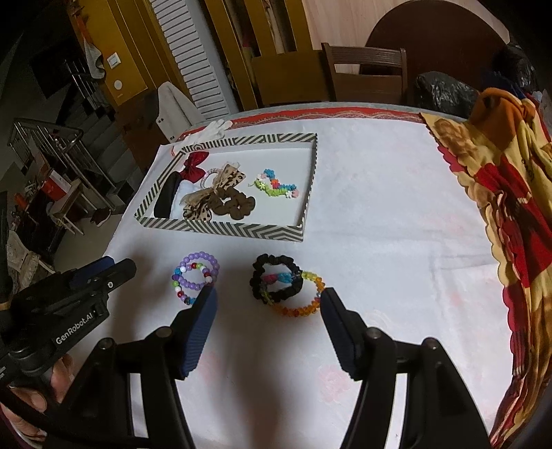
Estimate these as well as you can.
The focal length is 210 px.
- Pixel (277,413) and pixel (126,180): which of them is farther from the lens?
- For pixel (277,413) versus pixel (126,180), the deeper object is pixel (126,180).
- If I'm looking through this camera, how far away is pixel (160,264) (m)?
- Pixel (160,264) lies at roughly 0.321 meters from the camera.
- Checking: how far is pixel (109,138) from pixel (126,180) (m)?
- The distance of pixel (109,138) from pixel (126,180) is about 0.974 meters.
- Estimate the camera's range to pixel (224,324). Measure in m.
- The estimated depth of pixel (224,324) from the camera is 0.242 meters.
- Calculate the distance from pixel (224,324) to pixel (436,231). Measure in m.
- A straight line from pixel (224,324) to pixel (436,231) would be 0.325 meters long.
